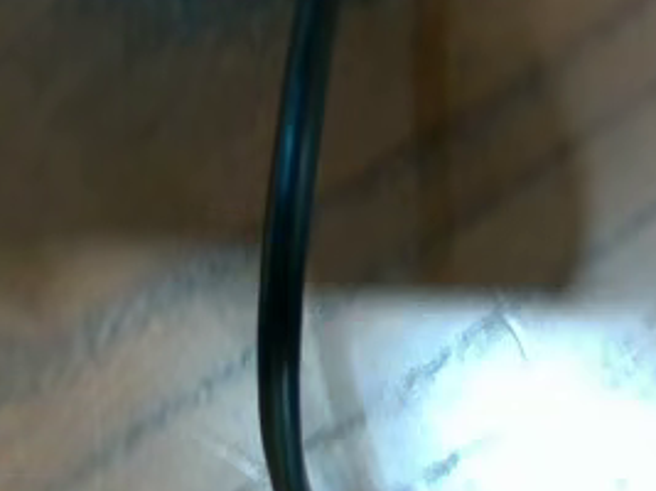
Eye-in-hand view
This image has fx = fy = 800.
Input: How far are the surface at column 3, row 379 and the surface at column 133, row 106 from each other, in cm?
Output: ~5.0 cm
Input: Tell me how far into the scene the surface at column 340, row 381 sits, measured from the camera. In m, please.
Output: ~0.130 m
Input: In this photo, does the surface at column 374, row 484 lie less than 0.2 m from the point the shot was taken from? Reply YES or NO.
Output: YES
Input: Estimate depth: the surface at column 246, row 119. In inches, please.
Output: ~4.6 in
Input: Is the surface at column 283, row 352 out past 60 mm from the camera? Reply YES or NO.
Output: YES
